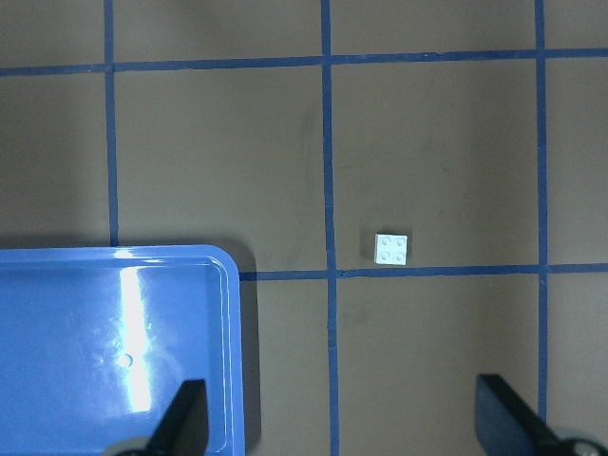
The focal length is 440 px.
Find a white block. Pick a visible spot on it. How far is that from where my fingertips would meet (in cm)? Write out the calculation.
Where the fingertips would meet: pixel (338, 387), depth ≈ 16.0 cm
White block: pixel (391, 247), depth ≈ 47.7 cm
Ahead = object depth − fingertip depth = 47.7 − 16.0 = 31.7 cm
Right of the fingertips ≈ 8.1 cm
Down from the fingertips ≈ -3.7 cm
Distance = √(ahead² + right² + down²) = √(31.7² + 8.1² + (-3.7)²) = 32.9 cm
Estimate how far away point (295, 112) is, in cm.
49.1
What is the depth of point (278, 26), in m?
0.49
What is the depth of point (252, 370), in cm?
50.3
